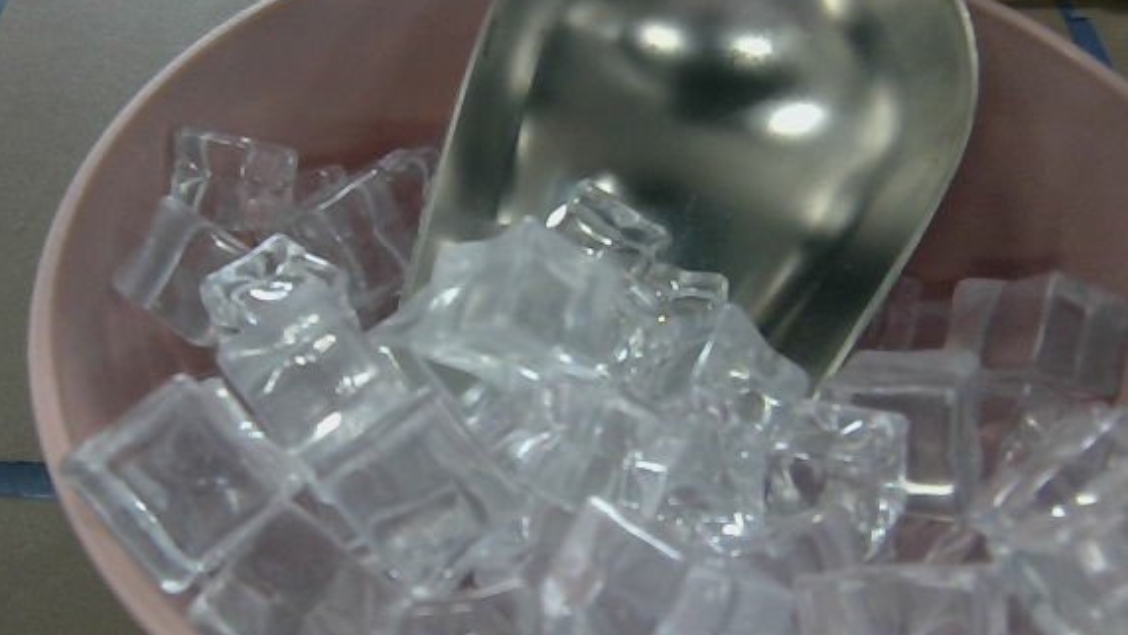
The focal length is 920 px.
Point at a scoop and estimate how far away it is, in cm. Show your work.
Location: (726, 44)
Endpoints: (475, 49), (960, 160)
Apparent size = √((960 - 475)² + (160 - 49)²) = 498 px
Physical size ≈ 10.7 cm
Depth = focal length × physical size / apparent size = 920 × 10.7 / 498 = 19.8 cm
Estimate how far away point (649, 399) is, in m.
0.18
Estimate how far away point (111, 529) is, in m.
0.13
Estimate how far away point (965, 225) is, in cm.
21.3
